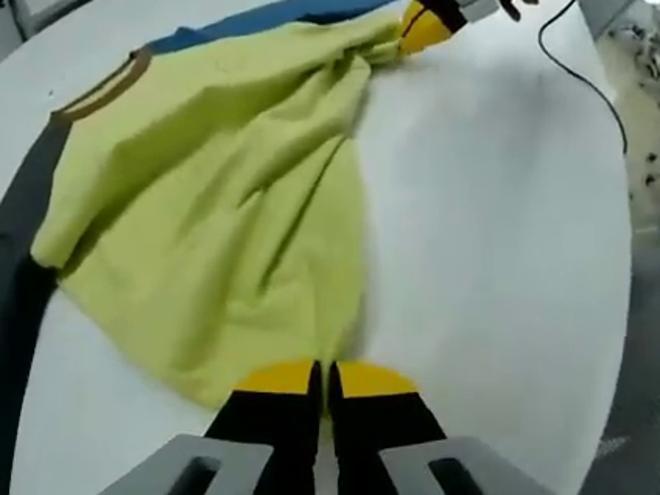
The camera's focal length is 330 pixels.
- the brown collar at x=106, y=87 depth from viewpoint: 0.25 m
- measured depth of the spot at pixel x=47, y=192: 0.18 m
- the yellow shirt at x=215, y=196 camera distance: 0.18 m
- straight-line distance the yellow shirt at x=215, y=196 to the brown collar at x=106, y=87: 0.22 m
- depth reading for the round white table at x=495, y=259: 0.17 m
